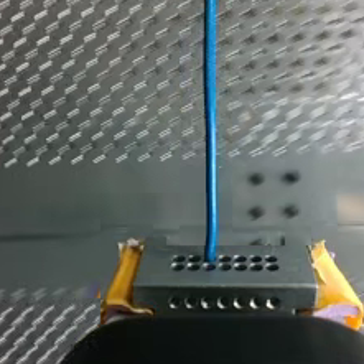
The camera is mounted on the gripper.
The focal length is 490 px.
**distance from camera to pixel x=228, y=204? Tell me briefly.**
43.8cm.

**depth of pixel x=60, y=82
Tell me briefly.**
Roughly 43.6cm from the viewpoint.

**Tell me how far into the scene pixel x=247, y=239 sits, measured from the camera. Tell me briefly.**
Around 44.2cm.

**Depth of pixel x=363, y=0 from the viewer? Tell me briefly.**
39.2cm.

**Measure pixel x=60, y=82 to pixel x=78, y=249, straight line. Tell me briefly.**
My estimate is 15.0cm.

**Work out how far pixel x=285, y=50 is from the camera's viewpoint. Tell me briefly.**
The depth is 40.7cm.

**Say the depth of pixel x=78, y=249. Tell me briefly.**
Estimated at 46.4cm.

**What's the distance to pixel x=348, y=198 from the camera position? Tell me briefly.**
It's about 42.4cm away.

